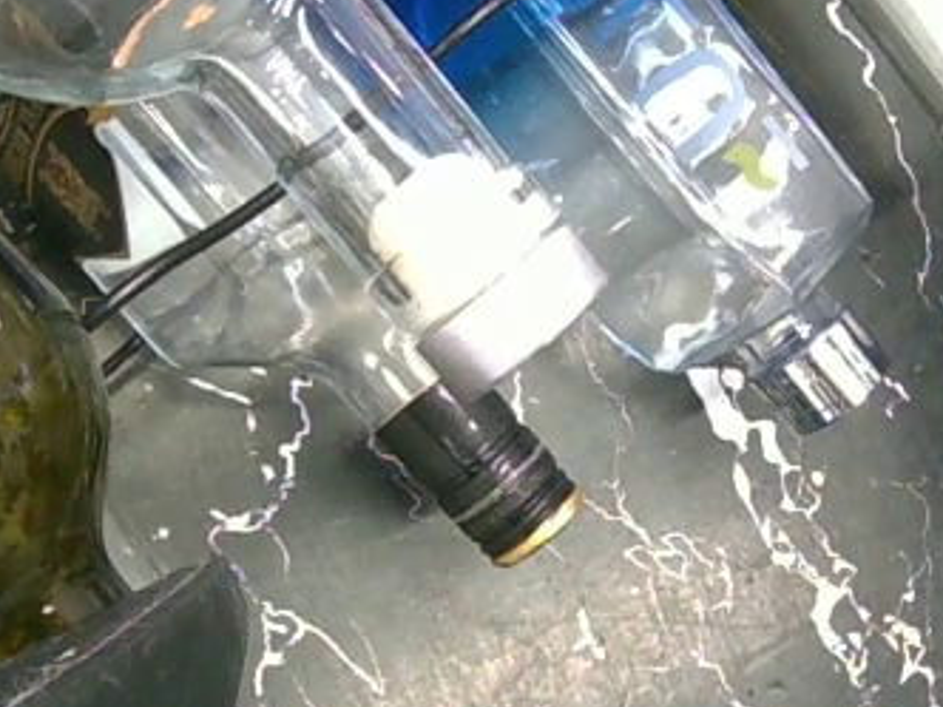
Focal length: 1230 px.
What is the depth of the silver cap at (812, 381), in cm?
33.1
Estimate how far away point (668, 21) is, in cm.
30.7
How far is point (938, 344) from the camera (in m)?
0.415
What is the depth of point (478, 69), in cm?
30.1
